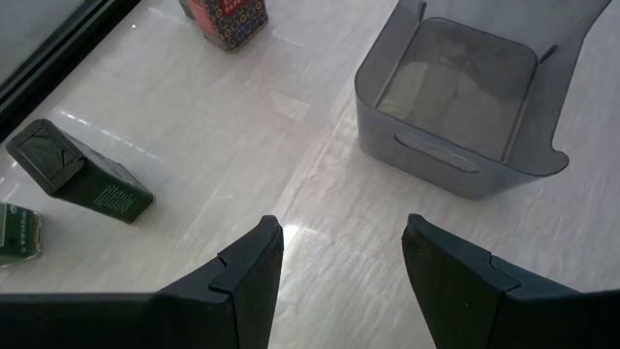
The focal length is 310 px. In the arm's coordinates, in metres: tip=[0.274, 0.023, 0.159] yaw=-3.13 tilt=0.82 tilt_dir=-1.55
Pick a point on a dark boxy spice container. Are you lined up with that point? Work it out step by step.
Dark boxy spice container: pixel (78, 175)
Spot straight below the gripper: (329, 288)
Gap right in the picture ≈ -0.159 m
Gap up in the picture ≈ 0.058 m
Picture right, in the arm's axes = (cos(yaw), sin(yaw)) = (cos(-3.13), sin(-3.13)) = (-1.000, -0.012)
Picture up, in the arm's axes = (-sin(yaw), cos(yaw)) = (0.012, -1.000)
Move = gap right × picture right + gap up × picture up = -0.159 × (-1.000, -0.012) + 0.058 × (0.012, -1.000) = (0.160, -0.056) m
New position = tip + move = (0.274, 0.023) + (0.160, -0.056) = (0.434, -0.033) m
Length of the move = √(0.160² + (-0.056)²) = 0.170 m
Lined up (within 0.02 m)? 0.170 ≥ 0.02, so no
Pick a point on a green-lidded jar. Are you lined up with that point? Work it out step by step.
Green-lidded jar: pixel (20, 219)
Spot straight below the gripper: (329, 288)
Gap right in the picture ≈ -0.245 m
Gap up in the picture ≈ 0.050 m
Picture right, in the arm's axes = (cos(yaw), sin(yaw)) = (cos(-3.13), sin(-3.13)) = (-1.000, -0.012)
Picture up, in the arm's axes = (-sin(yaw), cos(yaw)) = (0.012, -1.000)
Move = gap right × picture right + gap up × picture up = -0.245 × (-1.000, -0.012) + 0.050 × (0.012, -1.000) = (0.246, -0.047) m
New position = tip + move = (0.274, 0.023) + (0.246, -0.047) = (0.520, -0.024) m
Length of the move = √(0.246² + (-0.047)²) = 0.250 m
Lined up (within 0.02 m)? 0.250 ≥ 0.02, so no
